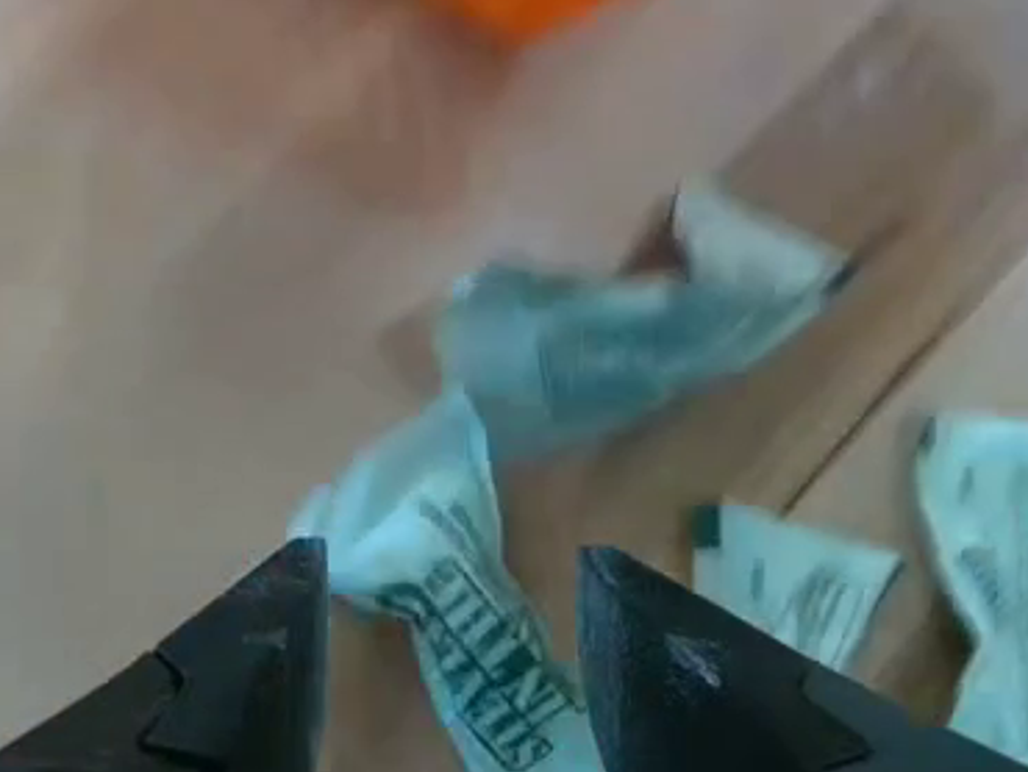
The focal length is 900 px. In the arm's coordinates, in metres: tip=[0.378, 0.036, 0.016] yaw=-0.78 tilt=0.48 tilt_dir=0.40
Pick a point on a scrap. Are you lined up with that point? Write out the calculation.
Scrap: pixel (457, 620)
Spot straight below the gripper: (459, 591)
Offset right in the picture ≈ 0.000 m
Offset up in the picture ≈ -0.003 m
Picture right, in the arm's axes = (cos(yaw), sin(yaw)) = (cos(-0.78), sin(-0.78)) = (0.711, -0.703)
Picture up, in the arm's axes = (-sin(yaw), cos(yaw)) = (0.703, 0.711)
Move = offset right × picture right + offset up × picture up = 0.000 × (0.711, -0.703) + (-0.003) × (0.703, 0.711) = (-0.002, -0.002) m
Target = tip + move = (0.378, 0.036) + (-0.002, -0.002) = (0.376, 0.034) m
Length of the move = √((-0.002)² + (-0.002)²) = 0.003 m
Lined up (within 0.02 m)? 0.003 < 0.02, so yes
